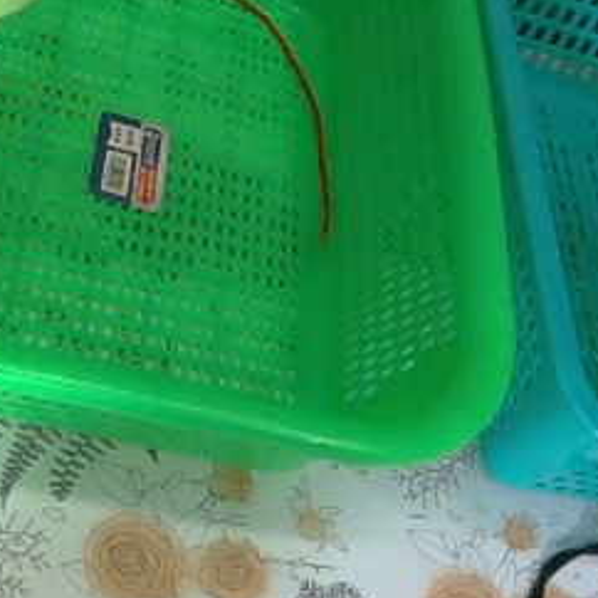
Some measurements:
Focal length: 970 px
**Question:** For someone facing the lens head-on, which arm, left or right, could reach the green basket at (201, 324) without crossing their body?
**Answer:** right

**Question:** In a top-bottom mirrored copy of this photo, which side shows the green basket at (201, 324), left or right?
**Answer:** left

